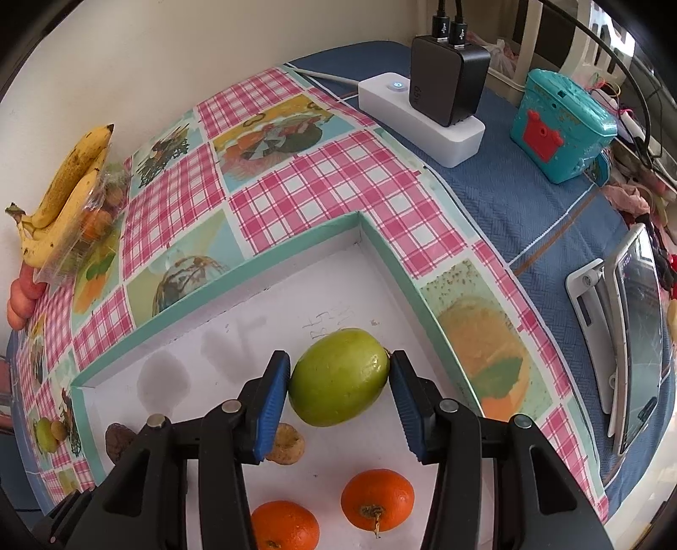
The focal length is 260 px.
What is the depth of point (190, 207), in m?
0.183
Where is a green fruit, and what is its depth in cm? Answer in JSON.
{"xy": [339, 375], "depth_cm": 10.0}
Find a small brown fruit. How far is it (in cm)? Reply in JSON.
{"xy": [290, 444], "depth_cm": 11.0}
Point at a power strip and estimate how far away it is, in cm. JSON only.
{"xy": [384, 94], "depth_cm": 17.0}
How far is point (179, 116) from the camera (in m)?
0.259
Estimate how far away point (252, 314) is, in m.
0.153
